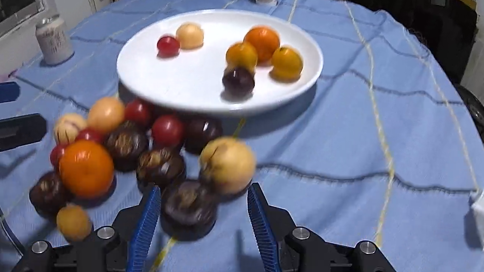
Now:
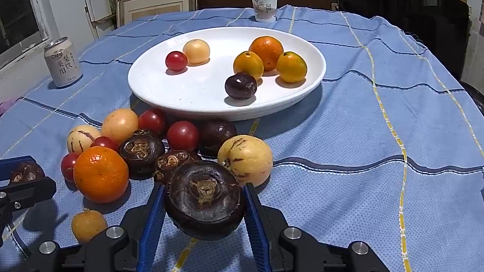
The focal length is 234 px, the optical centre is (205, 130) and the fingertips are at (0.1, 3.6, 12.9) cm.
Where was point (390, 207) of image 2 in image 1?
[368, 226]
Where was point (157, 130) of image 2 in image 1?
[142, 122]
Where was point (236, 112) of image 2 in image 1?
[224, 110]
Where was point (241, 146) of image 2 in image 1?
[223, 152]
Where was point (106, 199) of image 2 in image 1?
[91, 195]
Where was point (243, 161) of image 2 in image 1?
[223, 170]
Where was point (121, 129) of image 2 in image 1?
[107, 120]
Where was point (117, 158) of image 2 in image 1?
[102, 154]
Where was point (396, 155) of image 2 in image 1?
[382, 170]
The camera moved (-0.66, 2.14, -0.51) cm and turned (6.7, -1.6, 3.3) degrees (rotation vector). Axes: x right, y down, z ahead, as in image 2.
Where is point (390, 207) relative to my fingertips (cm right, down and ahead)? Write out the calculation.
In image 1: (368, 226)
Lens distortion: significant, but it mostly cancels in the depth
Without the rotation = (368, 226) rotated by (-6.7, 1.6, -3.3) degrees = (394, 251)
Parallax in y = 251 - 207 = 44 px
Pixels from centre = 251 - 130 = 121 px
Depth = (focal length * move down - pixels from centre * move ahead) / parallax = (234 * 2.14 - 121 * (-0.51)) / 44 = (500.76 - (-61.71)) / 44 = 562.47 / 44 = 12.8 cm
Right of the camera ≈ 14.1 cm
Down from the camera ≈ 5.9 cm
From the fingertips = (right, down, depth) - fingertips = (14.1, 5.9, 12.8) - (0.1, 3.6, 12.9) = (14.0, 2.3, -0.1) cm
Would the fingertips close on that exact spot? no
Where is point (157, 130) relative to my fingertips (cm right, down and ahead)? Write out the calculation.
In image 1: (142, 122)
Lens distortion: small
Without the rotation = (142, 122) rotated by (-6.7, 1.6, -3.3) degrees = (149, 153)
Parallax in y = 153 - 130 = 23 px
Pixels from centre = 153 - 130 = 23 px
Depth = (focal length * move down - pixels from centre * move ahead) / parallax = (234 * 2.14 - 23 * (-0.51)) / 23 = (500.76 - (-11.73)) / 23 = 512.49 / 23 = 22.3 cm
Right of the camera ≈ -4.7 cm
Down from the camera ≈ 0.1 cm
From the fingertips = (right, down, depth) - fingertips = (-4.7, 0.1, 22.3) - (0.1, 3.6, 12.9) = (-4.8, -3.5, 9.4) cm
Would the fingertips close on that exact spot? no
